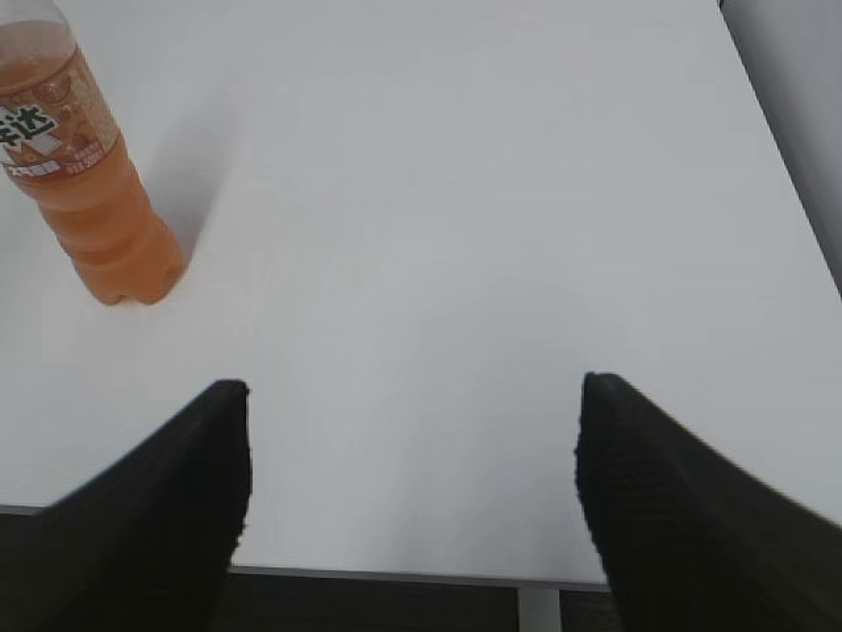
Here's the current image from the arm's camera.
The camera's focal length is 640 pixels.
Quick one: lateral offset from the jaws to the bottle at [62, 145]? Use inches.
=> 6.9 to the left
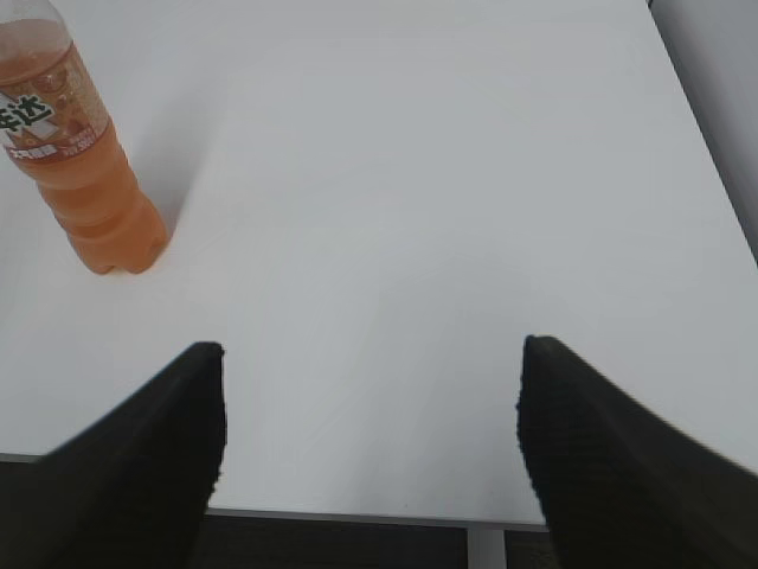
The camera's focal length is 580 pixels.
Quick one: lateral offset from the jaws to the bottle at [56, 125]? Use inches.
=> 6.9 to the left
